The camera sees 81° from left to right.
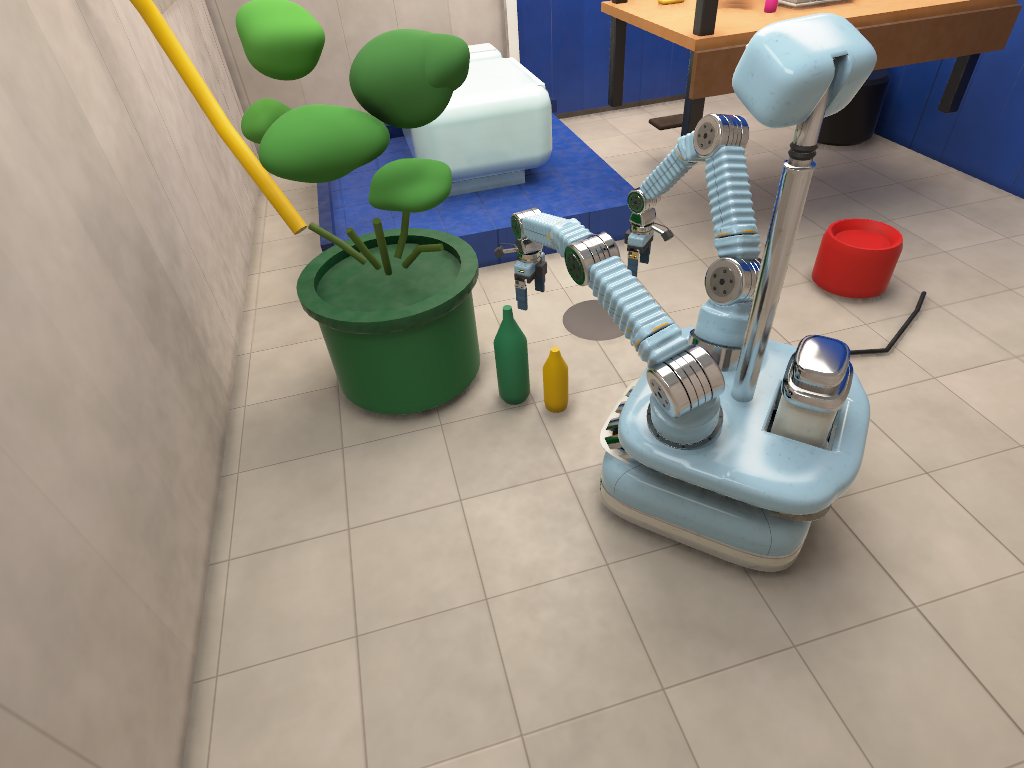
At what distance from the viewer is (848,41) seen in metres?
0.908

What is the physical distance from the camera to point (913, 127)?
3.111 meters

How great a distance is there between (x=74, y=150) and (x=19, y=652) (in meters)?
1.041

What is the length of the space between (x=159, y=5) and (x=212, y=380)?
145.3 centimetres

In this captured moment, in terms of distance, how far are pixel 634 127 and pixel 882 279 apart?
2.063m

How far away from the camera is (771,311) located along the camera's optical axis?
1193mm

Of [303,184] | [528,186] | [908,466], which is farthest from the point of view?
[303,184]

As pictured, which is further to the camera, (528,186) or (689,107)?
(528,186)

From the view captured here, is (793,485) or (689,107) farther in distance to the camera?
(689,107)

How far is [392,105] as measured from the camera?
1439 millimetres

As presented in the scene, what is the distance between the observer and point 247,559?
1.512 m

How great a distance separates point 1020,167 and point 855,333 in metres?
1.478

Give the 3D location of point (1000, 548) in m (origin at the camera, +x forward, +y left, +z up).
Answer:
(1.395, -1.143, -0.385)

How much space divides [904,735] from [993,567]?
49.6 centimetres

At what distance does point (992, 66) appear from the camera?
8.746ft

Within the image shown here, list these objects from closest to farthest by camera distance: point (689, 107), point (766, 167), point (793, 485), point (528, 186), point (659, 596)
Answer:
point (793, 485)
point (659, 596)
point (689, 107)
point (528, 186)
point (766, 167)

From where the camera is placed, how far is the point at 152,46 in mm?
2017

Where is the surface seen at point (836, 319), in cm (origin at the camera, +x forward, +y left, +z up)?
(209.5, -114.0, 22.7)

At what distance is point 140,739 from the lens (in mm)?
1048

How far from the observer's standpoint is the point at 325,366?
2089 mm

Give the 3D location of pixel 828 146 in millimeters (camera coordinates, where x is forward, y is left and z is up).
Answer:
(3261, -1730, 1298)

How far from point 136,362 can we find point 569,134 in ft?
8.346

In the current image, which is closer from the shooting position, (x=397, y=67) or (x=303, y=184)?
(x=397, y=67)
